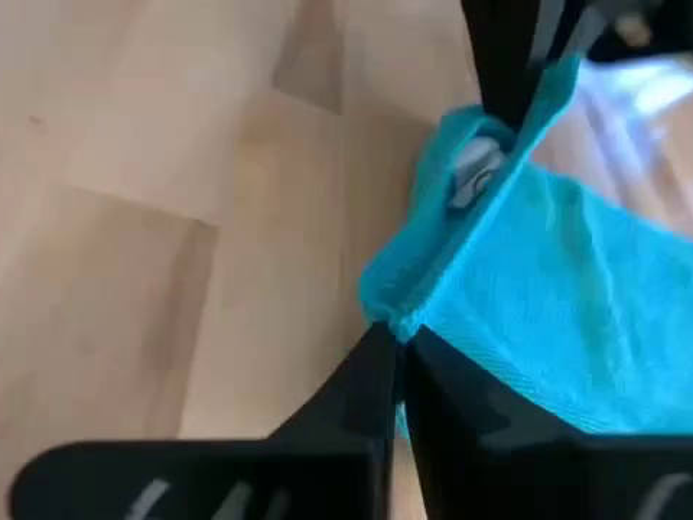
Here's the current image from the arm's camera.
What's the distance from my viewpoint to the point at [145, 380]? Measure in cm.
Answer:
10.9cm
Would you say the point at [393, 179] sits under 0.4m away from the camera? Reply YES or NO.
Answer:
YES
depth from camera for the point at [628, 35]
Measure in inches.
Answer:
7.0in
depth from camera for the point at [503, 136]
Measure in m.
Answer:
0.181m
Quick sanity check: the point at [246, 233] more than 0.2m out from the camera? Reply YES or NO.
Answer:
NO
